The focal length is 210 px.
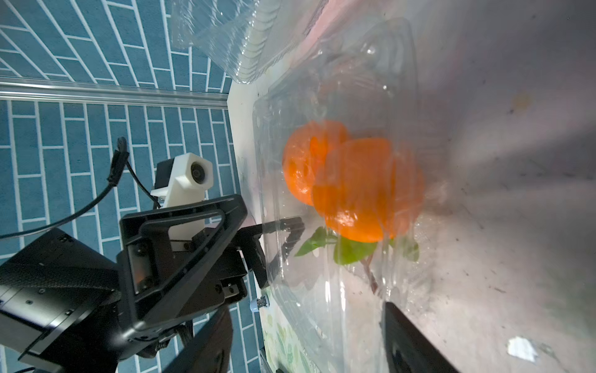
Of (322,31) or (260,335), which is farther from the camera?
(260,335)

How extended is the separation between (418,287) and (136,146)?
0.687m

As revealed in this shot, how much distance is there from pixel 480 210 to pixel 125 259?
19.9 cm

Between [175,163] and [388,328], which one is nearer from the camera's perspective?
[388,328]

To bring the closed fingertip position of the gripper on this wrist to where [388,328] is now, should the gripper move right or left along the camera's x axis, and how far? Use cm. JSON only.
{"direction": "right", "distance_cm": 3.5}

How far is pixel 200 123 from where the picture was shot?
638 mm

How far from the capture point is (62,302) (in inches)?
6.17

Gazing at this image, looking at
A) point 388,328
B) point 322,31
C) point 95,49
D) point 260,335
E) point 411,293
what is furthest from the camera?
point 260,335

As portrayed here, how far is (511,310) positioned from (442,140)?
8.4 centimetres

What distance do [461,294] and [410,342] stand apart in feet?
0.242

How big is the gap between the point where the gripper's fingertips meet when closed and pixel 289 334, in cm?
34.9

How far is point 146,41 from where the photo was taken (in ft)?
1.382

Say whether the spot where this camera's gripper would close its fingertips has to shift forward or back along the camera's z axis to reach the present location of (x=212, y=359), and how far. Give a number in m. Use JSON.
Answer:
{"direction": "back", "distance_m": 0.019}

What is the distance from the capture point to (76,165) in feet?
1.642

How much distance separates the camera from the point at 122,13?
1.177 feet

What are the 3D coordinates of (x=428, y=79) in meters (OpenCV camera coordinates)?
(0.073, -0.061, 0.120)

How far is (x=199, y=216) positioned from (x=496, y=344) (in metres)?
0.181

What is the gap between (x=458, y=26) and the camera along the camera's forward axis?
0.105m

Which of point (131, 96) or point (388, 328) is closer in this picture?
point (388, 328)

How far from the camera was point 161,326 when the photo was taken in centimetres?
12.8

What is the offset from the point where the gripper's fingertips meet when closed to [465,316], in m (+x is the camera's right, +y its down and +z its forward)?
(0.092, 0.015, 0.023)

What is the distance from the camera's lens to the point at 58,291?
0.157m

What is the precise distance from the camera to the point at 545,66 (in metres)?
0.082

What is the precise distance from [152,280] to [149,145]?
1.889ft

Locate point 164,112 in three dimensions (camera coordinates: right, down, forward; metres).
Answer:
(-0.388, -0.211, 0.595)

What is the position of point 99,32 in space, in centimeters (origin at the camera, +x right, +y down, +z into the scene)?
(-36.8, -27.3, 38.4)

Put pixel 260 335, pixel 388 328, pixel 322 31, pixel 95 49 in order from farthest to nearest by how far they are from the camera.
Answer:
pixel 260 335 → pixel 95 49 → pixel 322 31 → pixel 388 328
